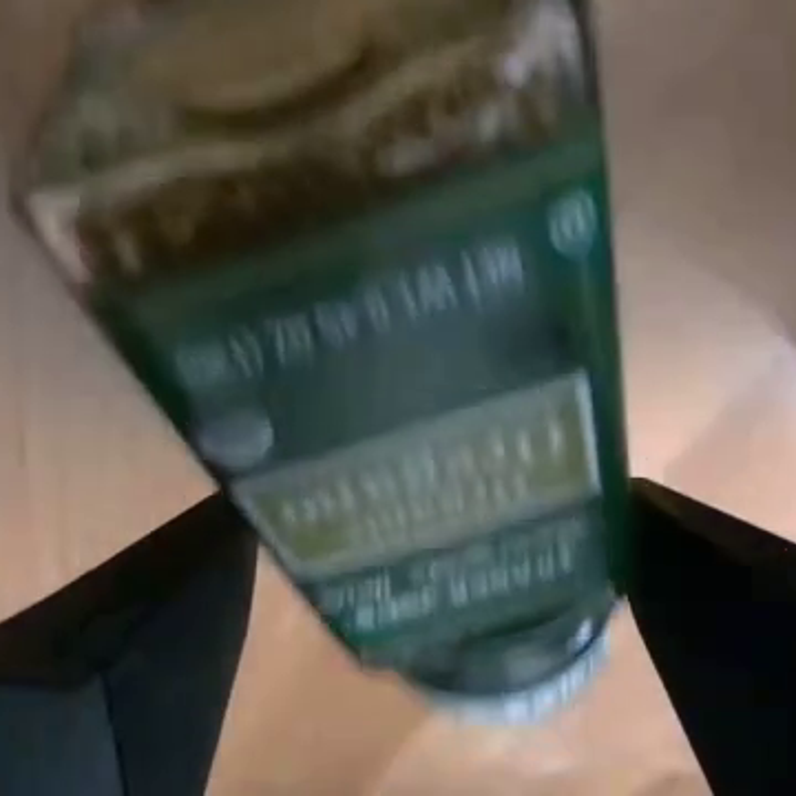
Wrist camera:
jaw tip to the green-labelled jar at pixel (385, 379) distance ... 5.1 centimetres
